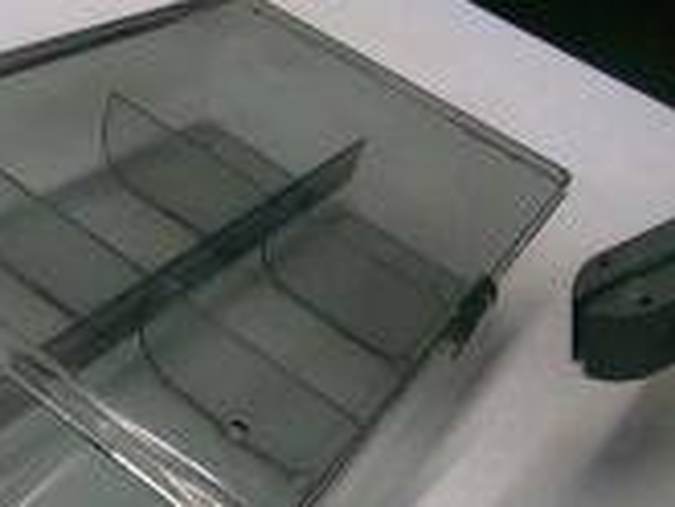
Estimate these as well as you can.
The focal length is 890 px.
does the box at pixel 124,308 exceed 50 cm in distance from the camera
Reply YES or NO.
NO
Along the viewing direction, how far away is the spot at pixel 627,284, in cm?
21.6 cm or so.
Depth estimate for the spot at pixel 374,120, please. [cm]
29.4 cm, roughly.
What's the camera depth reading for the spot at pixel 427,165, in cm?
Its depth is about 29.0 cm.
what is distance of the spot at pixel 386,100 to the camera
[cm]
About 29.1 cm.
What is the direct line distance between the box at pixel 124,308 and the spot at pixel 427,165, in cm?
I get 12.2 cm.
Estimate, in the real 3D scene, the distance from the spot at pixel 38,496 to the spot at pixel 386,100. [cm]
Best guess: 17.1 cm.
